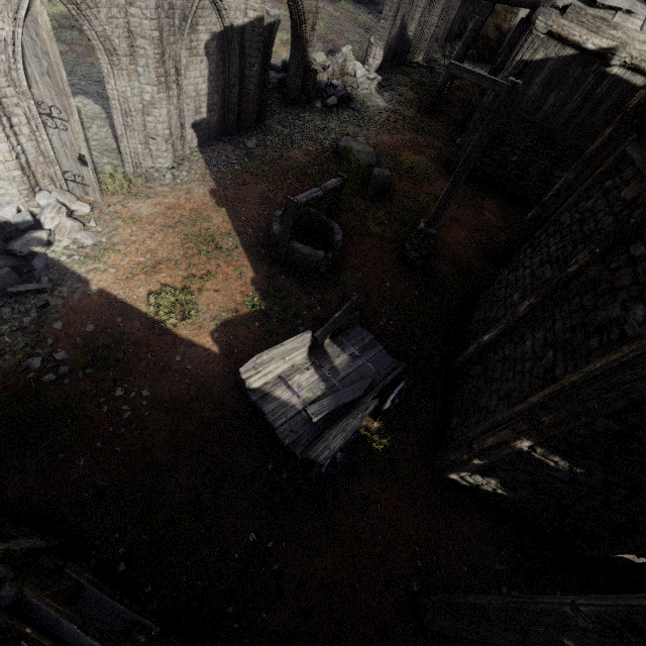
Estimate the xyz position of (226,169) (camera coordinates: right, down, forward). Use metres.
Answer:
(-3.19, -5.10, 10.70)

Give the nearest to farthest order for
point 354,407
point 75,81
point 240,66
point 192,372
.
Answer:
point 354,407 → point 192,372 → point 240,66 → point 75,81

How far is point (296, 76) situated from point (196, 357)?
1285 centimetres

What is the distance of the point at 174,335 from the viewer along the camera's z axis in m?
6.92

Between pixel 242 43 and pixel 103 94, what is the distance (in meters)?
5.73

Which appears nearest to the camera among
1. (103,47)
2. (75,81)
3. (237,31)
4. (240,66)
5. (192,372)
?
(192,372)

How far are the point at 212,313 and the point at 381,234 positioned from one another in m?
5.91

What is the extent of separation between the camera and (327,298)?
28.0ft

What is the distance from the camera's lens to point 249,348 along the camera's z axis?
282 inches

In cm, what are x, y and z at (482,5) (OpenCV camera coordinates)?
(693, -1374, 1398)

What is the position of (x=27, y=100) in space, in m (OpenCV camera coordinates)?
(-6.05, -4.56, 6.62)

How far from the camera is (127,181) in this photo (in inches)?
359

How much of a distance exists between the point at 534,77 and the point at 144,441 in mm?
16100

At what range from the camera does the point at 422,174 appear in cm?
1334

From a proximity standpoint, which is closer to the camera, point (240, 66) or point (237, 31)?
point (237, 31)

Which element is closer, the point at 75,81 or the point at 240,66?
the point at 240,66

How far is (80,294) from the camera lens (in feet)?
22.8

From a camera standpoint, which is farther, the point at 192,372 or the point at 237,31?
the point at 237,31

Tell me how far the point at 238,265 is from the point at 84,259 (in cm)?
341

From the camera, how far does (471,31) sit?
1451cm

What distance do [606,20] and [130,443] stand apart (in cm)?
1717

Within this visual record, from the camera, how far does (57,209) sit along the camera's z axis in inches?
291

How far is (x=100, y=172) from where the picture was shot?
30.5 feet
